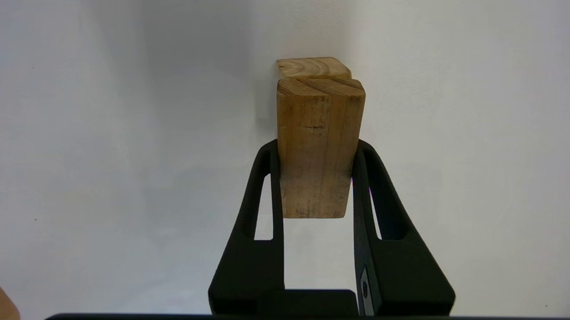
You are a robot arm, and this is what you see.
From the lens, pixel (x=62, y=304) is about 247 mm away.
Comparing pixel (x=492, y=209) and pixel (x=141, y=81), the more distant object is pixel (x=492, y=209).
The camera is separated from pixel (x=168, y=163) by 201 mm.
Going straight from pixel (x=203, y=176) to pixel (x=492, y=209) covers 263 mm.
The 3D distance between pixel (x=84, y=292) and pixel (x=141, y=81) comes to 195 mm.
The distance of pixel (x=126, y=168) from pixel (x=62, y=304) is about 153 mm.
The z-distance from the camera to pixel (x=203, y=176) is 211 mm.
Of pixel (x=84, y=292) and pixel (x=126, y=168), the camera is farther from pixel (x=84, y=292).
